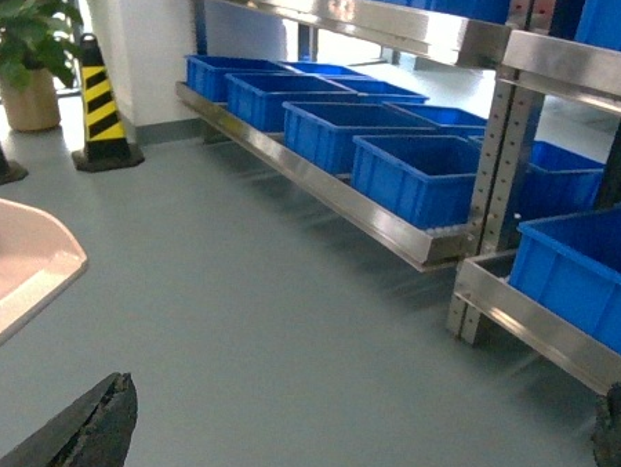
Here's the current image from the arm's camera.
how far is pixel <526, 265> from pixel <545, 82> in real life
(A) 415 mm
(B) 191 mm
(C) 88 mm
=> (A)
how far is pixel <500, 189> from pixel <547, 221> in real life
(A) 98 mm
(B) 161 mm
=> (B)
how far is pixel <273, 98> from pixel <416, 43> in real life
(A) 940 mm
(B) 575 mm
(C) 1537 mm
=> (A)
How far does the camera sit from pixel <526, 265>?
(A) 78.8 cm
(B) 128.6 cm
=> (B)
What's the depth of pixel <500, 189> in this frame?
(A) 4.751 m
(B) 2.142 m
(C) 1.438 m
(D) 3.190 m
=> (C)
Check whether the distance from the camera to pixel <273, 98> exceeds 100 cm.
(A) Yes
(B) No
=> (A)
